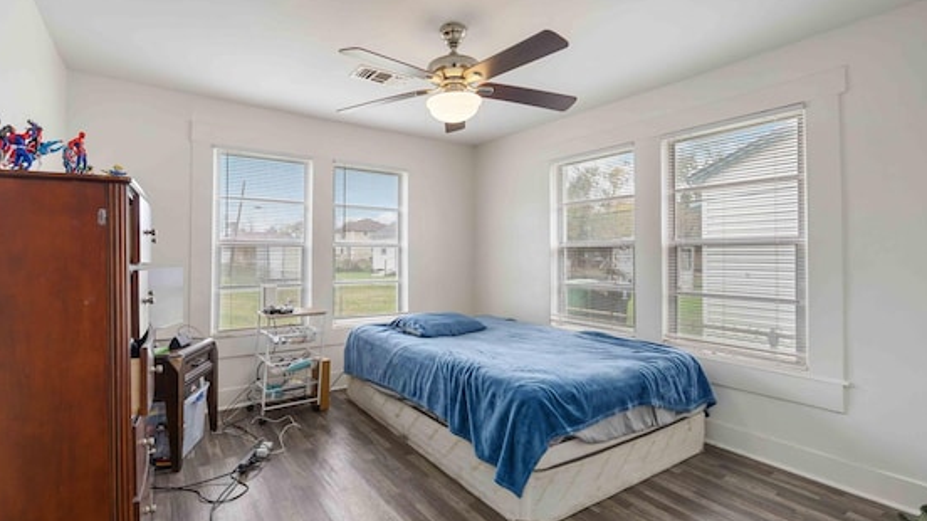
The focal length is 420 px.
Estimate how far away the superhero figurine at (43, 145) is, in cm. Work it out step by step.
Edges: (26, 121), (63, 147)
True span ≈ 16.7 cm
Span in the image = sqrt((63 - 26)^2 + (147 - 121)^2) = 45 px
Depth = focal length * true span / span in the image = 420 * 16.7 / 45 = 155.9 cm
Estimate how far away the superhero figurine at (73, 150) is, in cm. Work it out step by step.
Edges: (78, 132), (83, 173)
True span ≈ 15.7 cm
Span in the image = sqrt((83 - 78)^2 + (173 - 132)^2) = 41 px
Depth = focal length * true span / span in the image = 420 * 15.7 / 41 = 160.8 cm
